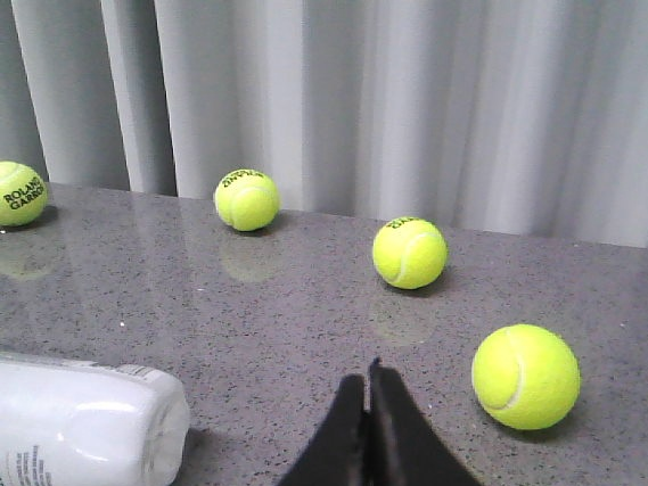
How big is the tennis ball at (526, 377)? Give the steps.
Real size ≈ 6.6 cm
Endpoints: (472, 377), (579, 377)
Size in the image = 579 − 472 = 107 px
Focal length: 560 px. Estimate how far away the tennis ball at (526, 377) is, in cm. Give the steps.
Depth = focal length × real size / size in the image = 560 × 6.6 / 107 = 34.5 cm
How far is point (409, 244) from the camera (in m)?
0.488
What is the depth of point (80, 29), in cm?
65.7
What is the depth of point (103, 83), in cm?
69.2
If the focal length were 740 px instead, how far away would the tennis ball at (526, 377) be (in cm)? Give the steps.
Depth = focal length × real size / size in the image = 740 × 6.6 / 107 = 45.6 cm
